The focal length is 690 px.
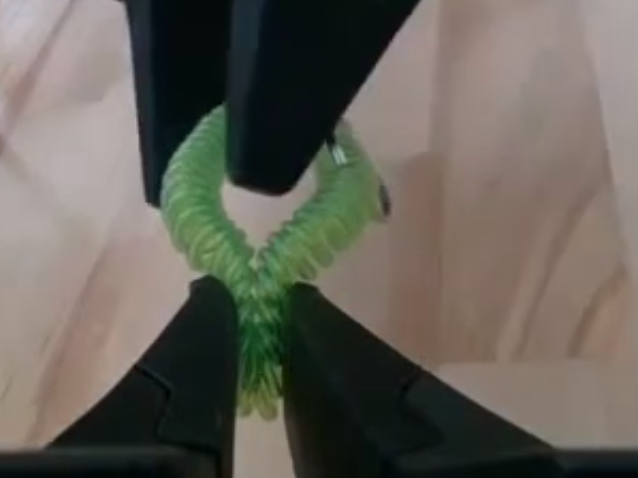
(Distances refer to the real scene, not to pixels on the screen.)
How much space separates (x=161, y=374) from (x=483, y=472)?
0.037 metres

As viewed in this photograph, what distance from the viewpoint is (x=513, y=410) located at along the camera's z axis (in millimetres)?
179

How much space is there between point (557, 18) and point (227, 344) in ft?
0.728

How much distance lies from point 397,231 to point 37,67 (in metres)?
0.309

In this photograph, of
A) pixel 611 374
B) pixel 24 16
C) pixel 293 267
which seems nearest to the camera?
pixel 293 267

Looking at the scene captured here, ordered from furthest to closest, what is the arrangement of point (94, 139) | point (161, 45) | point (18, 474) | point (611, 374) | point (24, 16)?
1. point (24, 16)
2. point (94, 139)
3. point (611, 374)
4. point (161, 45)
5. point (18, 474)

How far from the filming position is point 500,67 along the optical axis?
0.256m

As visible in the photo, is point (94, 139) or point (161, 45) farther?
point (94, 139)

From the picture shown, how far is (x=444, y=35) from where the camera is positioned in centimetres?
28.0

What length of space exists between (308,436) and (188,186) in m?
0.049

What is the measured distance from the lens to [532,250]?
0.204m

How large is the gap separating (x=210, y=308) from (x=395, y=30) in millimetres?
56

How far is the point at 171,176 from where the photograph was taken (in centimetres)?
11.7

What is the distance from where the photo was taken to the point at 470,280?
205mm

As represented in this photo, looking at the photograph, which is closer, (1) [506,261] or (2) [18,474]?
(2) [18,474]

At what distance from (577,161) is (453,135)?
0.136 ft

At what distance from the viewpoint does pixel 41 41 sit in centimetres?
45.5

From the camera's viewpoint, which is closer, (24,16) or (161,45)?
(161,45)

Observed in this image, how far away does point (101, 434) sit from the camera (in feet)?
0.199

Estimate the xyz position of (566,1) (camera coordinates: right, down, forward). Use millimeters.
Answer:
(88, -87, 265)

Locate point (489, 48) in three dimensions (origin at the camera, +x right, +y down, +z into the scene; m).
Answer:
(0.061, -0.070, 0.264)

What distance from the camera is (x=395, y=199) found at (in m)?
0.236

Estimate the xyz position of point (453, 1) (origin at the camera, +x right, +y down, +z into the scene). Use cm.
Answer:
(5.4, -9.8, 29.1)
